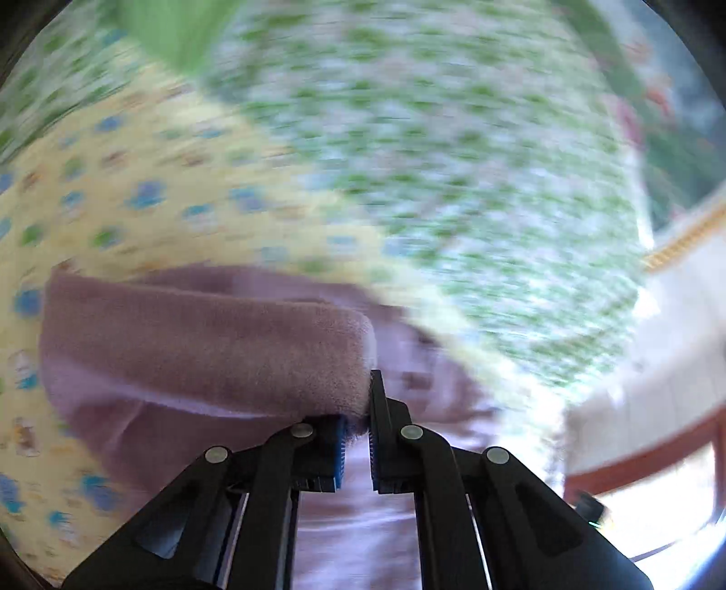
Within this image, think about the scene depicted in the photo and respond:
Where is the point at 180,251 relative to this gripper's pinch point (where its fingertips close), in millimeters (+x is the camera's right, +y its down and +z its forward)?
(-152, -81, 73)

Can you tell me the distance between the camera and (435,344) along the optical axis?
13.78 inches

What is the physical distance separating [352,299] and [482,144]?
0.230 m

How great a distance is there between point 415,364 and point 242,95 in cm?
39.1

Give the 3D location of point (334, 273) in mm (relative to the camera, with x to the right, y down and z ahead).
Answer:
(-24, -33, 295)

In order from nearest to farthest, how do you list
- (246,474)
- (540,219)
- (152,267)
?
(246,474)
(152,267)
(540,219)

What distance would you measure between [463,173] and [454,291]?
20.1 cm

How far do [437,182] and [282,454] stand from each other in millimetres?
330

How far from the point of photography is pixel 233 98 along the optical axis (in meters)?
0.252

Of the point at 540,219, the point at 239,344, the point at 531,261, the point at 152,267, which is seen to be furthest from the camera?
the point at 531,261

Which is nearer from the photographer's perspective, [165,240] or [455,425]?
[165,240]

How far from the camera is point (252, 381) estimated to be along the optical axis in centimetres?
9.9

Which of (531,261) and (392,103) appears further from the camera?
(531,261)

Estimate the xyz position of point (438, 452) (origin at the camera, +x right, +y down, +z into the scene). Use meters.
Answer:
(0.022, 0.040, 0.066)

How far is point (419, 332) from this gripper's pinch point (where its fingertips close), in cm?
22.4

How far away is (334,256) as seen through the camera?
0.998ft

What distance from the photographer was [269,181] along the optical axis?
278 millimetres

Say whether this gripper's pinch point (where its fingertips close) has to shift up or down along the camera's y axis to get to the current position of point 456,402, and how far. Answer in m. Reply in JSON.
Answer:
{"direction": "down", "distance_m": 0.098}

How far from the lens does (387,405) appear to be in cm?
9.2

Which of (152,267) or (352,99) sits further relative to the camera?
(352,99)

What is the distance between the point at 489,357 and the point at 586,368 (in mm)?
355

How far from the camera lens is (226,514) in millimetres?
50

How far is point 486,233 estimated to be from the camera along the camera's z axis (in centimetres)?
34.8

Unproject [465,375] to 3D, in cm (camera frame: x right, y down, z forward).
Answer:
(16.0, 10.3, 38.1)

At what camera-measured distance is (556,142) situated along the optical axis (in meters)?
0.230

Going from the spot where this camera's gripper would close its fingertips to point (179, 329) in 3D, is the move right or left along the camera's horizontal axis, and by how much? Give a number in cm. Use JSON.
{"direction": "left", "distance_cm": 6.9}

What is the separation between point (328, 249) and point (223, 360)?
22.0cm
